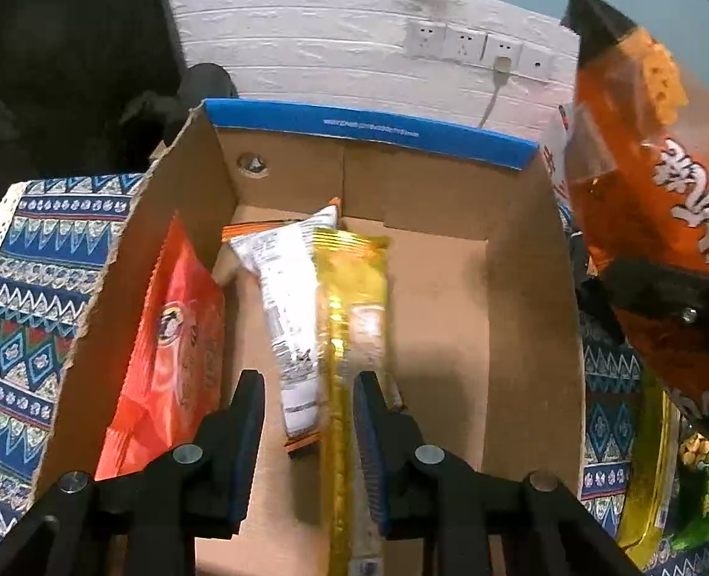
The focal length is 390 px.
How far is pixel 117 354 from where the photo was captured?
162mm

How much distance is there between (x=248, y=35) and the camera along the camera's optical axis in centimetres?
67.4

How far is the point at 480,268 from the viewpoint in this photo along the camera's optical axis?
0.301 meters

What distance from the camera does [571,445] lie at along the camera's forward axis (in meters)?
0.140

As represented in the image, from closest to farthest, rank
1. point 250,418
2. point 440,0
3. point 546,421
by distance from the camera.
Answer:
point 250,418, point 546,421, point 440,0

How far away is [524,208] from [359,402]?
0.189m

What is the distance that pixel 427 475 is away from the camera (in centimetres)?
7.4

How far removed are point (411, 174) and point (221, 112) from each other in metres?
0.135

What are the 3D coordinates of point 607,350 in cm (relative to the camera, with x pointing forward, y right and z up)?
(27.6, 21.9, -5.3)

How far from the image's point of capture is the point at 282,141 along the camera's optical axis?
244 mm

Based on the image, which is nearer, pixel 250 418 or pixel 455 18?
pixel 250 418

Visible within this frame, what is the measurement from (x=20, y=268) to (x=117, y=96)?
0.432m

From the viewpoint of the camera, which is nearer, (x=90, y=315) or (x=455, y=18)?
(x=90, y=315)

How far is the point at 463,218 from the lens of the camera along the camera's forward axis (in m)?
0.288

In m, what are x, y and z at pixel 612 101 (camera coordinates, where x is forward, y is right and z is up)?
(0.076, 0.070, 0.048)

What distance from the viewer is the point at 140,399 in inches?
6.39

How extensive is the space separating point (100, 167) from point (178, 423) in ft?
1.961

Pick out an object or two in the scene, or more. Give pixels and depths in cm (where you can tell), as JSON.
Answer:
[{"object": "red packet", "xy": [170, 355], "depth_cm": 17.4}, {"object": "white packet", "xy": [289, 311], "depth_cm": 21.7}, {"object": "long yellow packet", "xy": [338, 403]}, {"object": "patterned cloth", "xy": [7, 324], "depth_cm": 24.6}, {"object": "open cardboard box", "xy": [515, 298], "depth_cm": 23.8}]
